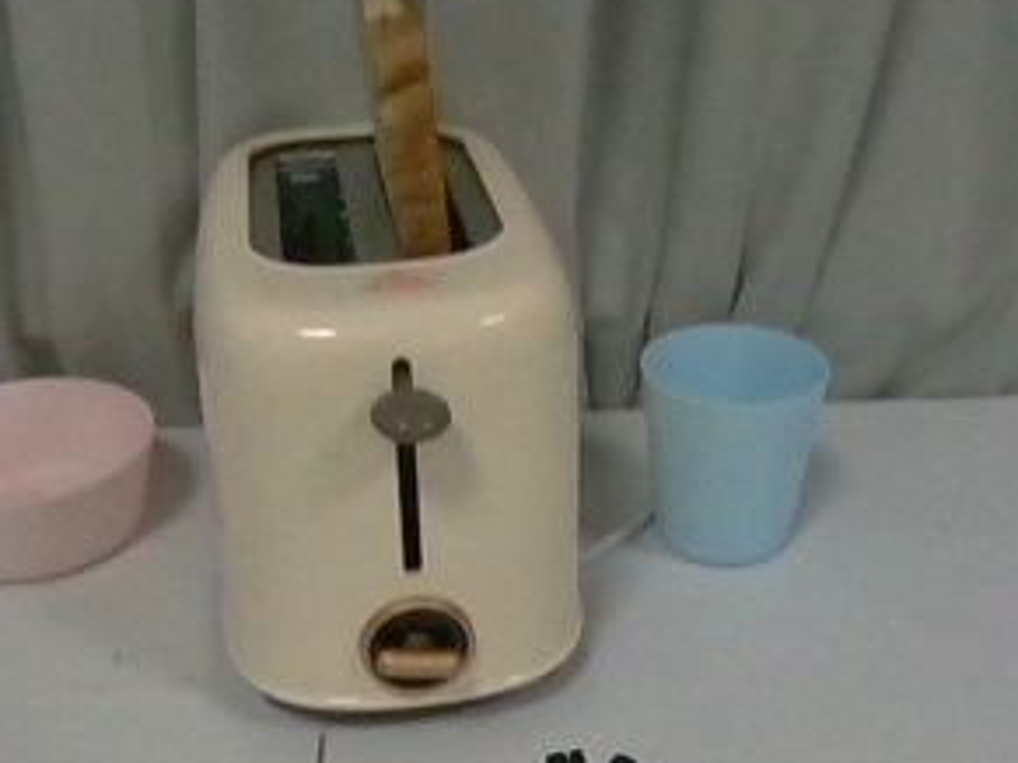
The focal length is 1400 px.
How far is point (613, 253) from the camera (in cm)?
65.5
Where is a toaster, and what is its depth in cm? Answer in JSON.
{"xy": [393, 400], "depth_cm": 42.8}
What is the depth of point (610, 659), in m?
0.54
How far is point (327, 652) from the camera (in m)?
0.48
